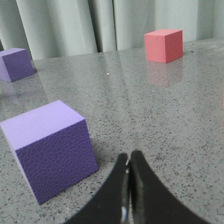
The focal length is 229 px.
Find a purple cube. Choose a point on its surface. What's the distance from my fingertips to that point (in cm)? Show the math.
Where the fingertips would meet: at (134, 169), depth ≈ 11.7 cm
Purple cube: at (51, 147), depth ≈ 19.1 cm
Forward = object depth - fingertip depth = 19.1 - 11.7 = 7.4 cm
Right of the fingertips ≈ -6.7 cm
Down from the fingertips ≈ 0.2 cm
Distance = √(forward² + right² + down²) = √(7.4² + (-6.7)² + 0.2²) = 10.0 cm
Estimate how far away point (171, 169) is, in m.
0.220
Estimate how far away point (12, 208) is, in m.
0.203
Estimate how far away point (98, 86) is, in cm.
43.5
